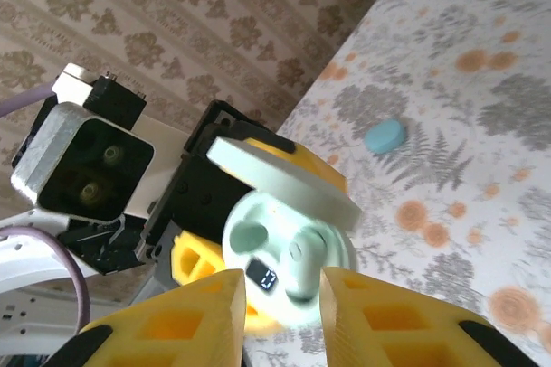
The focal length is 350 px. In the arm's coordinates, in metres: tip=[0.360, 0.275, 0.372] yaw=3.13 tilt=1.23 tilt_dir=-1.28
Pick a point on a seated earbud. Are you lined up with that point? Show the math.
Seated earbud: pixel (295, 250)
Going straight down, the gripper lands: below the image
Gap right in the image ≈ -0.009 m
Gap up in the image ≈ 0.018 m
Image right, in the arm's axes = (cos(yaw), sin(yaw)) = (cos(3.13), sin(3.13)) = (-1.000, 0.012)
Image up, in the arm's axes = (-sin(yaw), cos(yaw)) = (-0.012, -1.000)
Move = gap right · image right + gap up · image up = -0.009 · (-1.000, 0.012) + 0.018 · (-0.012, -1.000) = (0.009, -0.018) m
New position = tip + move = (0.360, 0.275) + (0.009, -0.018) = (0.369, 0.257) m
Length of the move = √(0.009² + (-0.018)²) = 0.02012 m
Lined up (within 0.02 m)? 0.02012 ≥ 0.02, so no
